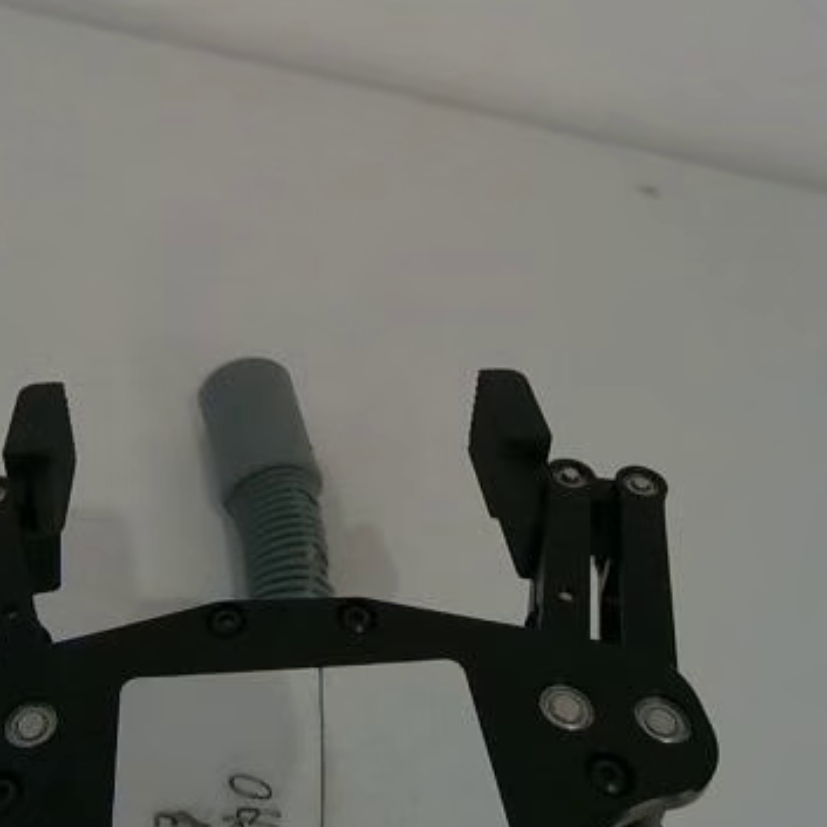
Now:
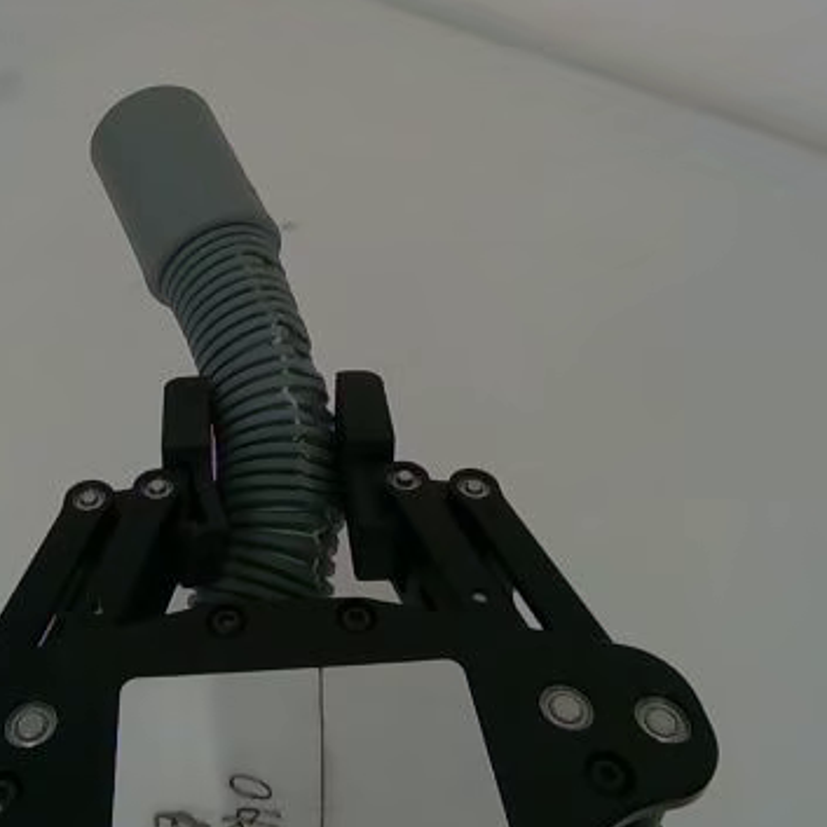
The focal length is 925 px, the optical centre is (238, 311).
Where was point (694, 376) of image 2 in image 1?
[435, 322]
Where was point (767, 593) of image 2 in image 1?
hidden
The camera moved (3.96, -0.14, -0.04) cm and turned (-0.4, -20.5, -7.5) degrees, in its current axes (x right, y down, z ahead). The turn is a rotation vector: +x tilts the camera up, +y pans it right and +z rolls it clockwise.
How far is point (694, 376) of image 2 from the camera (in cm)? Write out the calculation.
Match in image 1: (435, 322)
Lens distortion: small
Without the rotation = (435, 322) rotated by (0.4, 20.5, 7.5) degrees = (823, 371)
Shift in x = 823 - 694 = 129 px
Pixels from centre = 823 - 238 = 585 px
Depth = (focal length * move right - pixels from centre * move ahead) / shift = (925 * 3.96 - 585 * (-0.04)) / 129 = (3663 - (-23.4)) / 129 = 3686.4 / 129 = 28.6 cm
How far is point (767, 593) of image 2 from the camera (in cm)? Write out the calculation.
Match in image 1: hidden, so can't triangulate
Depth ~ 24.3 cm
